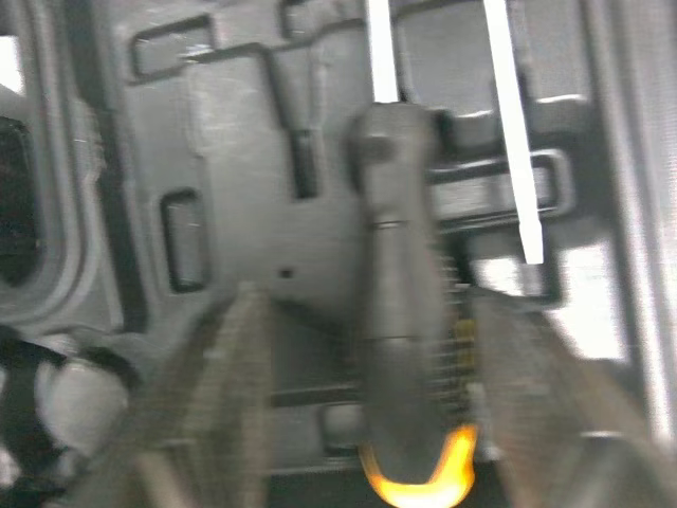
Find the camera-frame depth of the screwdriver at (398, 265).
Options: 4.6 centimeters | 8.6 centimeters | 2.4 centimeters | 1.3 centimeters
8.6 centimeters

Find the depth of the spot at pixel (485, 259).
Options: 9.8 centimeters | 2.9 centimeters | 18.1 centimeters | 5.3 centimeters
9.8 centimeters

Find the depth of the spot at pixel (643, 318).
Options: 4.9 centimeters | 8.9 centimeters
8.9 centimeters

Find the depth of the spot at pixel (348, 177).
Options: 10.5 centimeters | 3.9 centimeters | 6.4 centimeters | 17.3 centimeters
10.5 centimeters

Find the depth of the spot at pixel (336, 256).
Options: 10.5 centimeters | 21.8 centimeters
10.5 centimeters

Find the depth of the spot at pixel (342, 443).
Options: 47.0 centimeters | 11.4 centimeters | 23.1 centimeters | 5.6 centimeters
11.4 centimeters

